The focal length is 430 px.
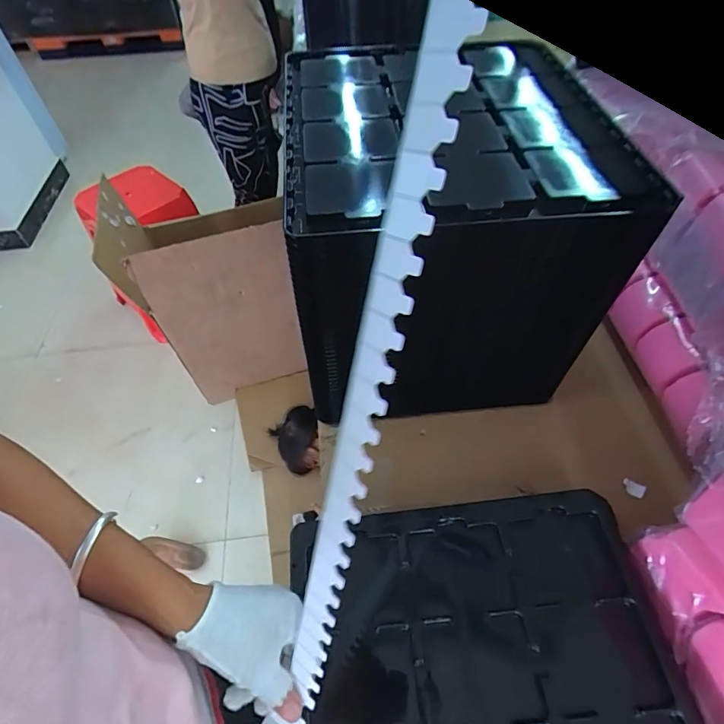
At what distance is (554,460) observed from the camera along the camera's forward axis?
1.881 ft

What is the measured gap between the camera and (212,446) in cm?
139.3

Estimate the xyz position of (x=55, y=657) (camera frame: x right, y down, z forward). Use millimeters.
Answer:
(-130, 125, 183)

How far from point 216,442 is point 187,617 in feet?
3.684

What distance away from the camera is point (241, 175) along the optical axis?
1.426 metres

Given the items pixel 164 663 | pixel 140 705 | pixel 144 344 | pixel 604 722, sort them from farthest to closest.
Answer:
1. pixel 144 344
2. pixel 604 722
3. pixel 164 663
4. pixel 140 705

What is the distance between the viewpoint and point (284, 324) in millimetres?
1307

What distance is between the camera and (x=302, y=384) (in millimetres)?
1428

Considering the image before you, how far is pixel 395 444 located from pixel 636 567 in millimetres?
295

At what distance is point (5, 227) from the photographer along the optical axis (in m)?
1.946

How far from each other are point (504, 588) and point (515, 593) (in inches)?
0.41

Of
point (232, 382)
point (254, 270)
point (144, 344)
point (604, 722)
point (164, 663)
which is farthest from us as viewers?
point (144, 344)

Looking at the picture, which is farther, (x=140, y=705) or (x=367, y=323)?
(x=140, y=705)

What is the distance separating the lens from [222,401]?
1487 millimetres

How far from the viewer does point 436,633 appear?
407 mm

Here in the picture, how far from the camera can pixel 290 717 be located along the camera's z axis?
35.2 centimetres

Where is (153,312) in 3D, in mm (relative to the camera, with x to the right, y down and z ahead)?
(-544, -130, 1129)

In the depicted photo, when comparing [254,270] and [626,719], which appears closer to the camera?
[626,719]

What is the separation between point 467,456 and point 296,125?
0.459 metres

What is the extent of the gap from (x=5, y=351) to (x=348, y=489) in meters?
1.959

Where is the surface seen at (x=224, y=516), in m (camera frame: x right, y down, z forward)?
(-0.412, 0.462, 1.299)

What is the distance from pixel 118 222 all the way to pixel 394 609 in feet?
3.831
